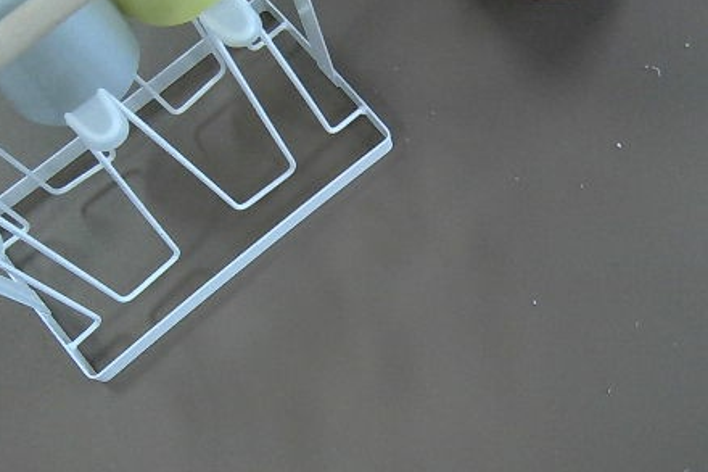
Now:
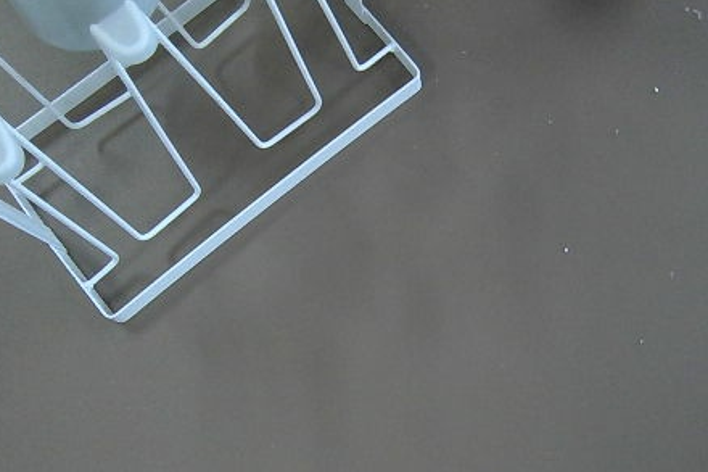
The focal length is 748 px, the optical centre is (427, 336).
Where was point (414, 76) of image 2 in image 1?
[385, 137]
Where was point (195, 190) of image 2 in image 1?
[174, 252]
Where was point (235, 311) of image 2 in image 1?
[215, 369]
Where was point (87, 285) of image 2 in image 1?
[71, 347]
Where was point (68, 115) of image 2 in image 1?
[50, 181]
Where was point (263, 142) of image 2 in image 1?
[238, 204]
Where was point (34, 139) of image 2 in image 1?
[17, 206]
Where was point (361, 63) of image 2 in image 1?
[333, 126]
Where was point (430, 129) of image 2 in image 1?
[401, 188]
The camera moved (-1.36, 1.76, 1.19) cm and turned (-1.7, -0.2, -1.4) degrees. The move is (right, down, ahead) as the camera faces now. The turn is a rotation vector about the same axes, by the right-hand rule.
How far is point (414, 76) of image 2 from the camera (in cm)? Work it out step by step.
In image 1: (385, 137)
Lens distortion: small
Without the rotation = (385, 137) rotated by (1.7, 0.2, 1.4) degrees = (392, 112)
Shift in y = 112 − 76 = 36 px
Pixels from centre = 112 − 336 = -224 px
Depth = (focal length × move down − pixels from centre × move ahead) ÷ shift = (748 × 1.76 − (-224) × 1.19) ÷ 36 = (1316.48 − (-266.56)) ÷ 36 = 1583.04 ÷ 36 = 44.0 cm
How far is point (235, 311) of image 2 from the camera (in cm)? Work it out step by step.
In image 1: (215, 369)
Lens distortion: small
Without the rotation = (215, 369) rotated by (1.7, 0.2, 1.4) degrees = (218, 342)
Shift in y = 342 − 311 = 31 px
Pixels from centre = 342 − 336 = 6 px
Depth = (focal length × move down − pixels from centre × move ahead) ÷ shift = (748 × 1.76 − 6 × 1.19) ÷ 31 = (1316.48 − 7.14) ÷ 31 = 1309.34 ÷ 31 = 42.2 cm
